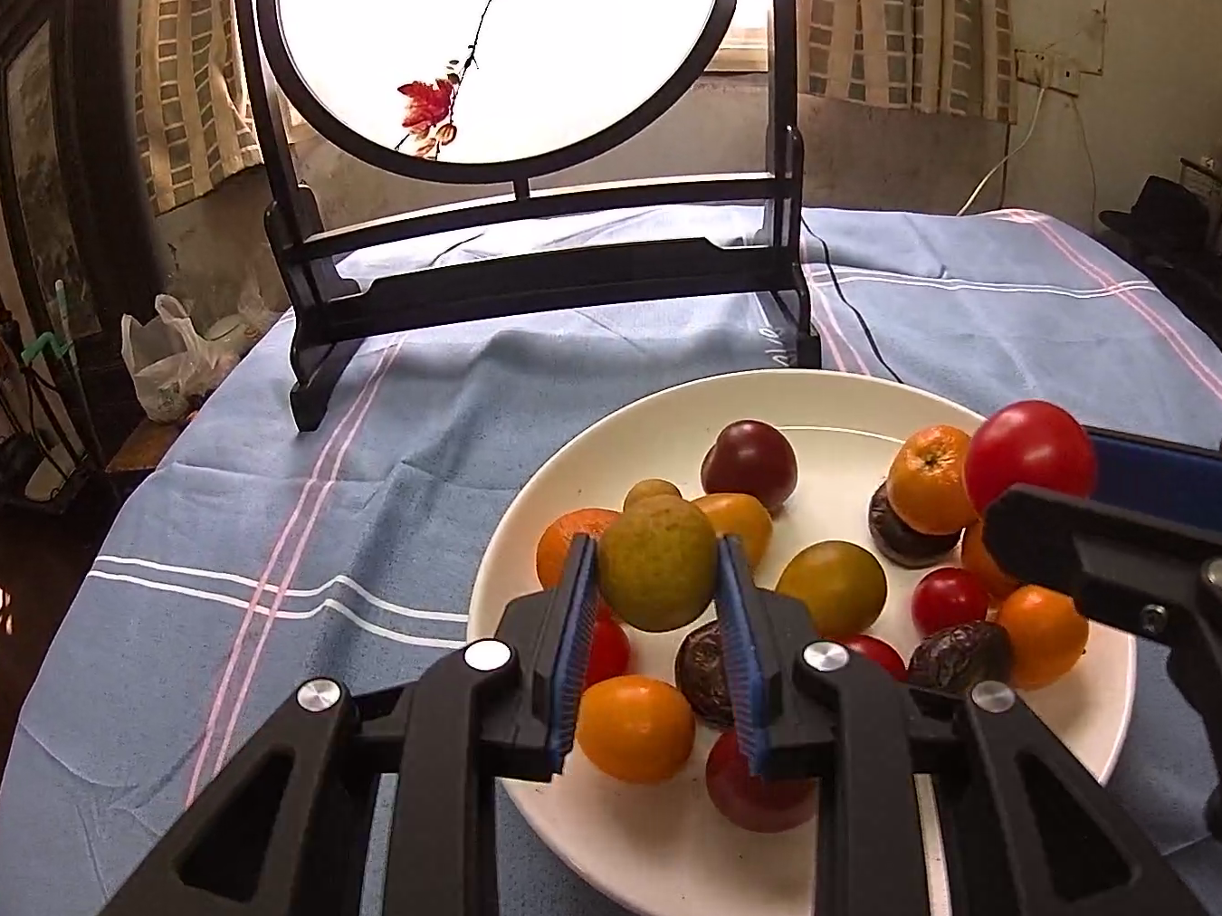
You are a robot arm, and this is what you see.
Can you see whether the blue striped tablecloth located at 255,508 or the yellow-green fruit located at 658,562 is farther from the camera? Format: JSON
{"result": "blue striped tablecloth"}

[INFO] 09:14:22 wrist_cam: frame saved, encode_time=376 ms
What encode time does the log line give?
376 ms

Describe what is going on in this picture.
A black gripper holds a round fruit above a plate of assorted small fruits on a cloth-covered table, with a round framed screen standing behind it.

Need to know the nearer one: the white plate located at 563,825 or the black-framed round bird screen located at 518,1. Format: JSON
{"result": "white plate"}

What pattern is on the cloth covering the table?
It is blue with pairs of thin white and pink lines that cross each other.

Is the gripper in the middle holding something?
Yes, a round yellowish fruit.

